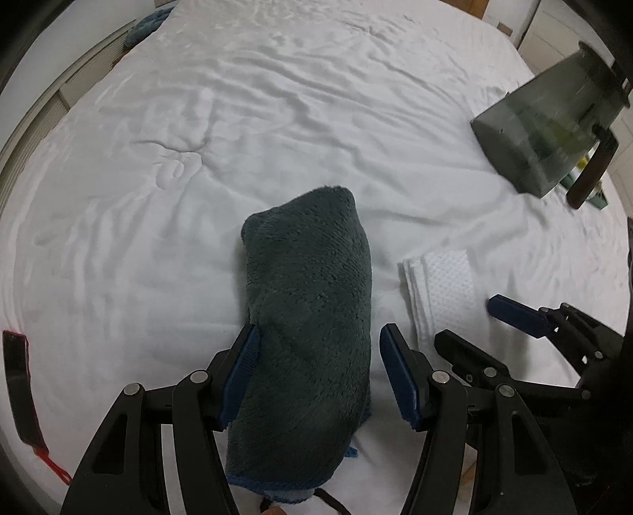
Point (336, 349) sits 3.9 in from the camera.
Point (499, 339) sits 5.5 in from the camera.
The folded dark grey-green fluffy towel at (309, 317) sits 4.1 in from the camera.
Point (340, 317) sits 4.1 in from the camera.
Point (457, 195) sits 6.9 in from the camera.
